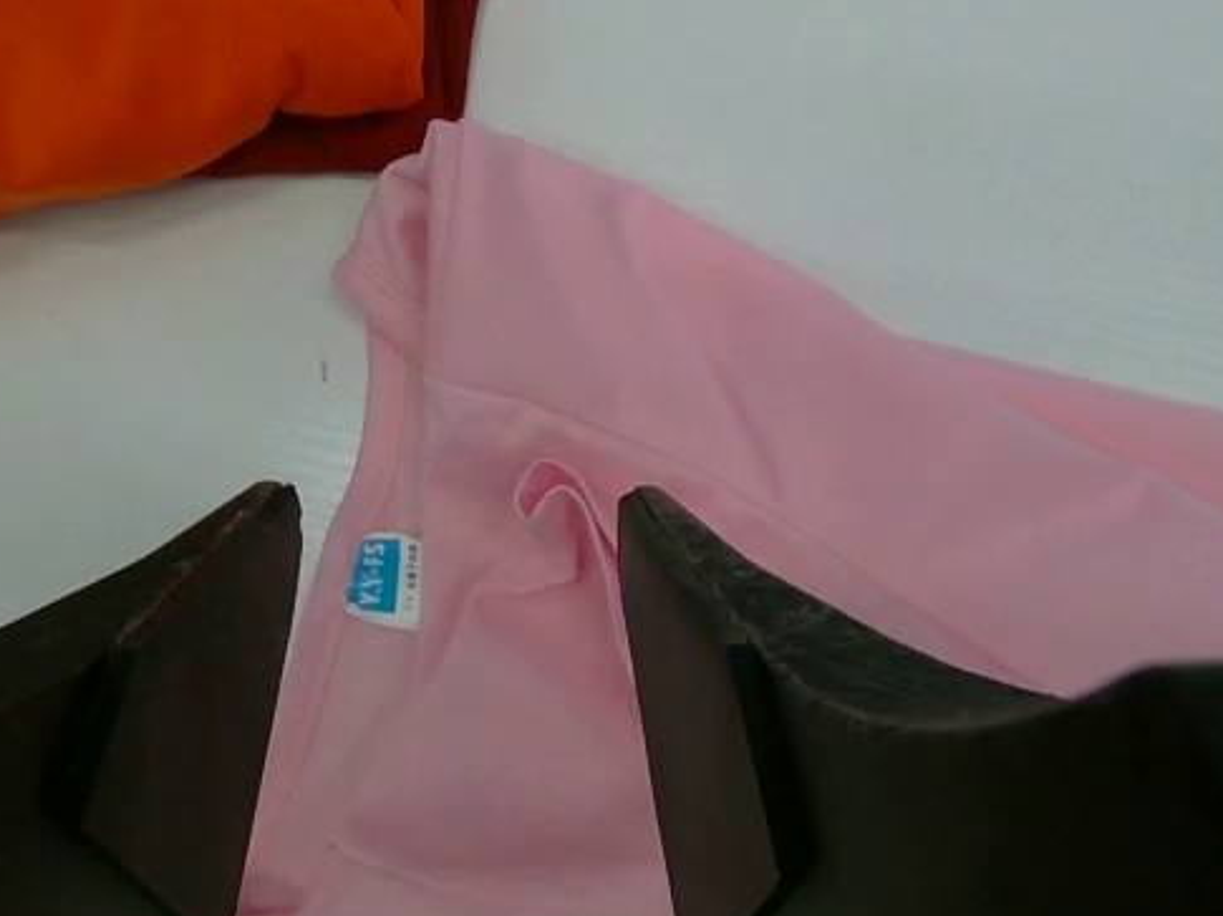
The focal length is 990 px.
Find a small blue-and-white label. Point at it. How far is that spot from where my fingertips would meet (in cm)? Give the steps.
Where the fingertips would meet: pixel (452, 502), depth ≈ 14.9 cm
Small blue-and-white label: pixel (387, 584), depth ≈ 27.1 cm
Ahead = object depth − fingertip depth = 27.1 − 14.9 = 12.2 cm
Right of the fingertips ≈ -2.3 cm
Down from the fingertips ≈ 3.6 cm
Distance = √(ahead² + right² + down²) = √(12.2² + (-2.3)² + 3.6²) = 12.9 cm
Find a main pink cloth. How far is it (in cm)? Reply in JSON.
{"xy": [1057, 533], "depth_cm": 24.1}
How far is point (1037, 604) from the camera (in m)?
0.239
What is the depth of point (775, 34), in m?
0.285
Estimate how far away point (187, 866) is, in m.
0.101
